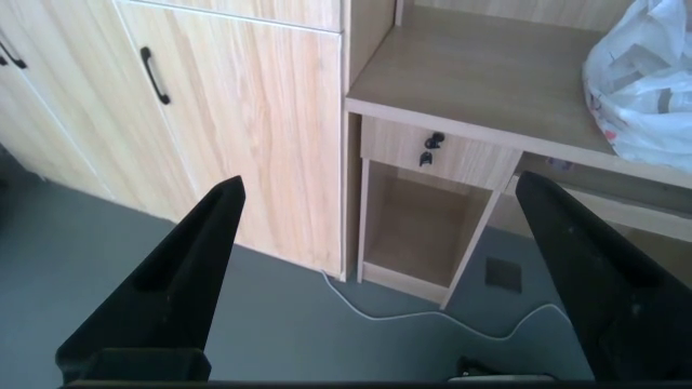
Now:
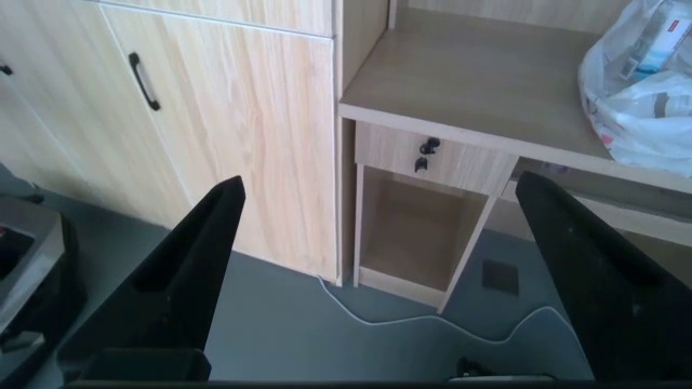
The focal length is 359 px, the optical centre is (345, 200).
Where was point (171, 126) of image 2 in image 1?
[180, 121]
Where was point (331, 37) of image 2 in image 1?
[339, 32]
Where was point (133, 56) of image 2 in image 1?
[145, 51]
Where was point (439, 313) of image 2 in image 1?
[442, 309]
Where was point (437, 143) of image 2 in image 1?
[442, 137]
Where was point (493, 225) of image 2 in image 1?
[496, 222]
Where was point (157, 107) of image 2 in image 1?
[167, 101]
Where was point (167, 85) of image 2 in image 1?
[177, 80]
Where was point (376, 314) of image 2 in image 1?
[380, 310]
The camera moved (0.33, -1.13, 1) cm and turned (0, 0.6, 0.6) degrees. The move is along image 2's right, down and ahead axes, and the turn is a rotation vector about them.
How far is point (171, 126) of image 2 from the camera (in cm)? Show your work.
Same point in image 1: (180, 121)
Lens distortion: small
With the camera's turn undone = (180, 121) rotated by (0, -0.6, -0.6) degrees = (175, 122)
Shift in x = 175 - 171 = 4 px, too small to triangulate
Depth by eye ≈ 73.8 cm
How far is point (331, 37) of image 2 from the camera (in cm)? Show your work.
Same point in image 1: (339, 32)
Lens distortion: small
With the camera's turn undone = (339, 32) rotated by (0, -0.6, -0.6) degrees = (333, 32)
Shift in y = 32 - 37 = -5 px, too small to triangulate
Depth by eye ≈ 50.9 cm
